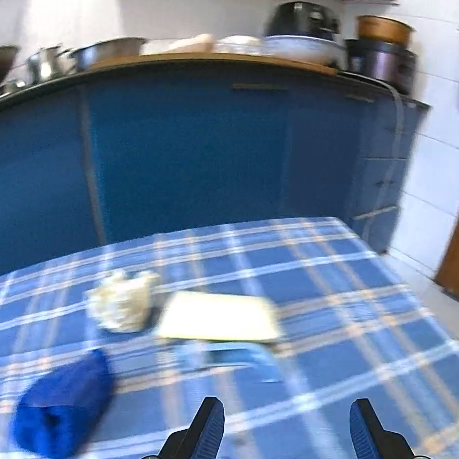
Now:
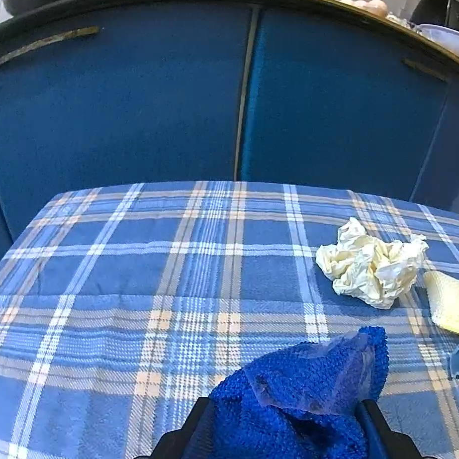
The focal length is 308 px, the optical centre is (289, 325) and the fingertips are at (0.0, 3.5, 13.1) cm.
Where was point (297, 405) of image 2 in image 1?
[39, 400]
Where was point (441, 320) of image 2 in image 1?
[164, 331]
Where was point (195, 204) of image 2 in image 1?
[44, 281]
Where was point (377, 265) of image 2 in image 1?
[106, 305]
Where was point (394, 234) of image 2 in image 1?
[179, 264]
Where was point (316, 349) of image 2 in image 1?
[60, 370]
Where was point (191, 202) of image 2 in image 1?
[42, 280]
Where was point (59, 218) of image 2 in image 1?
out of view
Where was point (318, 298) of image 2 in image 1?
[96, 335]
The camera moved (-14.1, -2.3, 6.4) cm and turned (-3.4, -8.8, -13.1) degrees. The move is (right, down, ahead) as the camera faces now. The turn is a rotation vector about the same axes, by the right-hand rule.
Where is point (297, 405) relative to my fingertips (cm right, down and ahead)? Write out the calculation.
Same point in image 1: (39, 400)
Lens distortion: too large to triangulate
Depth by eye ≈ 10.2 cm
Right of the camera = (x − centre x) × depth ÷ focal length = (297 − 289) × 10.2 ÷ 308 = 0.3 cm
Down from the camera = (y − centre y) × depth ÷ focal length = (405 − 325) × 10.2 ÷ 308 = 2.6 cm
From the fingertips = (right, down, depth) − fingertips = (0.3, 2.6, 10.2) − (0.0, 3.5, 13.1) = (0.3, -0.9, -2.9) cm
Would closing now pinch that exact spot? maybe
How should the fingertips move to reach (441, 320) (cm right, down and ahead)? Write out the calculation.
Same point in image 1: (164, 331)
Lens distortion: too large to triangulate
Depth by eye ≈ 15.8 cm
Right of the camera ≈ 8.5 cm
Down from the camera ≈ -0.3 cm
From the fingertips = (right, down, depth) − fingertips = (8.5, -0.3, 15.8) − (0.0, 3.5, 13.1) = (8.5, -3.8, 2.7) cm
Would closing now pinch that exact spot? no
